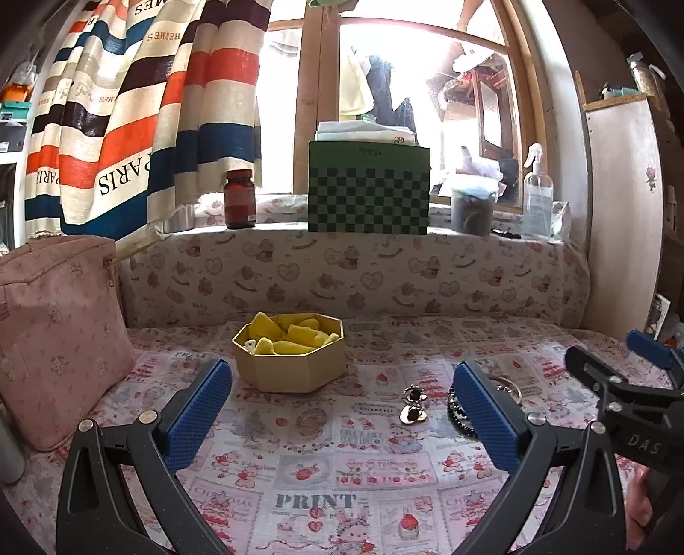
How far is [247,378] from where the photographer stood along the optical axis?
248 millimetres

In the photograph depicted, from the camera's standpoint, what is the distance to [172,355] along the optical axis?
0.950 feet

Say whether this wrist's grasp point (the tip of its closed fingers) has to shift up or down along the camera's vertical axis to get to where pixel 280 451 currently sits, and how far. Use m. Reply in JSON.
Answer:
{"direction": "down", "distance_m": 0.095}

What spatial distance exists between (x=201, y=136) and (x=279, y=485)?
1.433 ft

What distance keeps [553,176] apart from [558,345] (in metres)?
0.438

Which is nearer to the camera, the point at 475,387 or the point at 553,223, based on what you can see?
the point at 475,387

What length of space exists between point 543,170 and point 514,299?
11.18 inches

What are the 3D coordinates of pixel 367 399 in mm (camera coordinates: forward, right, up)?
(233, 26, -108)

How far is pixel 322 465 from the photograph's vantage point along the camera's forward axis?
0.159m

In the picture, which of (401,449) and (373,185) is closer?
(401,449)

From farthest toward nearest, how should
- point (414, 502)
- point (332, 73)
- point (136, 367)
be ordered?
point (332, 73)
point (136, 367)
point (414, 502)

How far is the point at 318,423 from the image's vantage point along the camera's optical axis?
0.658ft

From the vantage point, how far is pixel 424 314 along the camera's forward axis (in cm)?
43.2

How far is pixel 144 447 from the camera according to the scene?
0.152 feet

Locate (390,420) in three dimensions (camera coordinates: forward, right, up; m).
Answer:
(0.208, 0.044, -0.119)

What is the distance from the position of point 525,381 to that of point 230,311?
1.509 feet

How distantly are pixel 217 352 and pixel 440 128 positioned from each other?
108.2 cm

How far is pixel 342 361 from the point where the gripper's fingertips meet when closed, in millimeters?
138

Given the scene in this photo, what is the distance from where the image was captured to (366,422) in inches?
8.03

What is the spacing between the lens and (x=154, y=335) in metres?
0.360

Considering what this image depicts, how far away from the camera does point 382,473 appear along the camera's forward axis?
15.1 cm

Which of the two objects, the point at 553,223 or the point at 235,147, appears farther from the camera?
the point at 553,223

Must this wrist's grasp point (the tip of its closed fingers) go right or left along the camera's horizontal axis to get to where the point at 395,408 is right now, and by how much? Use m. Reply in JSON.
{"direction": "right", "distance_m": 0.052}

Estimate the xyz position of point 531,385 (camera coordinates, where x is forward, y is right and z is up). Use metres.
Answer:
(0.226, 0.219, -0.115)

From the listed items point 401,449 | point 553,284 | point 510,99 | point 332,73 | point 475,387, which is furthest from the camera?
point 510,99

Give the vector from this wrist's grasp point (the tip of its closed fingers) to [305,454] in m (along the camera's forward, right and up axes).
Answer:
(0.039, -0.026, -0.094)

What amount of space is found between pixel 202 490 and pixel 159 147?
42.6 cm
